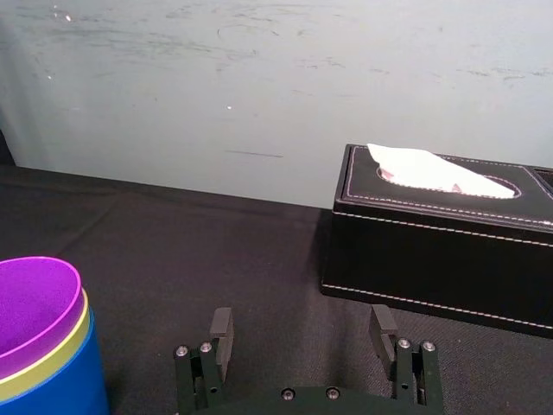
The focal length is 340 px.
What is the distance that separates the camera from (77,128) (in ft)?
2.489

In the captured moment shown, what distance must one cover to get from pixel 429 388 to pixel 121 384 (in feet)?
0.627

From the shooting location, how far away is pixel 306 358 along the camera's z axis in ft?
0.806

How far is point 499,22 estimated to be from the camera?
1.616ft

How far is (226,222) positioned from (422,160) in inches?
8.52

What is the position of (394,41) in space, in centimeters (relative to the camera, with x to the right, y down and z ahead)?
(18.1, -27.2, 53.5)

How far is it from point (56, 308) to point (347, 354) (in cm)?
19.0

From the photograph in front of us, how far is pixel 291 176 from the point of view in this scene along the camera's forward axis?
2.291 ft

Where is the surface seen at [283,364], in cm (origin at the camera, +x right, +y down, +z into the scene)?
(0.3, 10.7, 24.0)

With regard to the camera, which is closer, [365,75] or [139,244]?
[139,244]

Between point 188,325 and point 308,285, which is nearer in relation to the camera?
point 188,325

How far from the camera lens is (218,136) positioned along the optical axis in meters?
0.689

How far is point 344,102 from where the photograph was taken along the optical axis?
1.971 feet

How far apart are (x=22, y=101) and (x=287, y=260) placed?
0.779 meters

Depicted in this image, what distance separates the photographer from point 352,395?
0.384 ft

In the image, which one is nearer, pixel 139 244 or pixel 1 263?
pixel 1 263

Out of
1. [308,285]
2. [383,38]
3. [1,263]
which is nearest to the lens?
[1,263]

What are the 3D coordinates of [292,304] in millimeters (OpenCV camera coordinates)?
(11, 78, 289)

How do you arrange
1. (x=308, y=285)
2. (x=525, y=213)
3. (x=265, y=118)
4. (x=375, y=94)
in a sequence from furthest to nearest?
(x=265, y=118) > (x=375, y=94) > (x=308, y=285) > (x=525, y=213)

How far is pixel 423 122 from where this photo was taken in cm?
58.7

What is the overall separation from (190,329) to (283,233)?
15.2 centimetres

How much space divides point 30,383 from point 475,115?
0.647 m

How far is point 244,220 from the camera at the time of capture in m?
0.396
